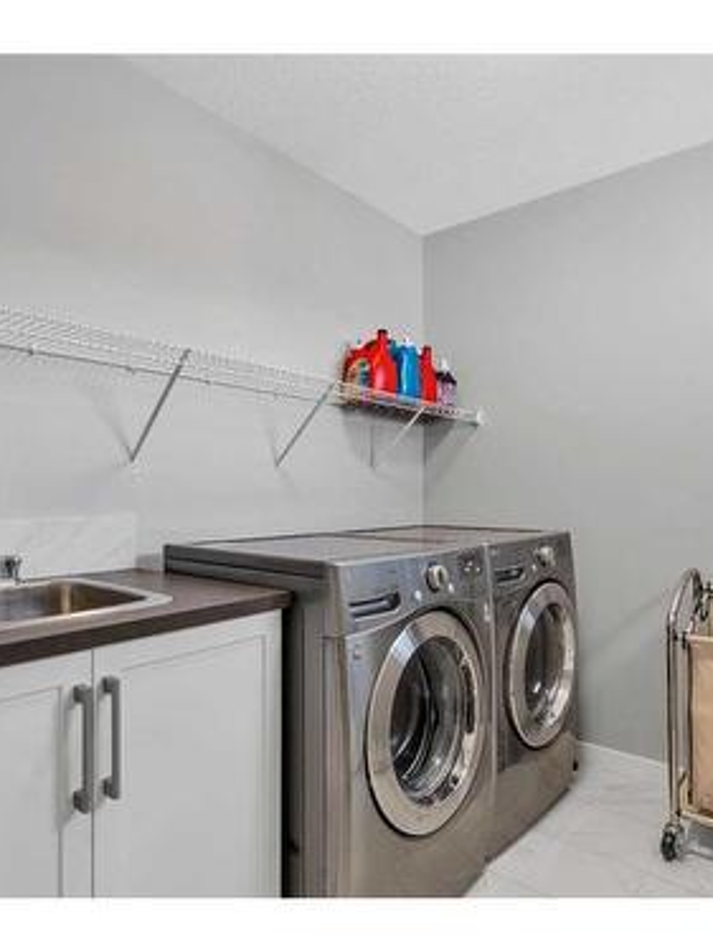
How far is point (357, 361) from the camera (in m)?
2.749
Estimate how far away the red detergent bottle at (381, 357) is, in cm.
272.1
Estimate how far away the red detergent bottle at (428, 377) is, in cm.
289.6
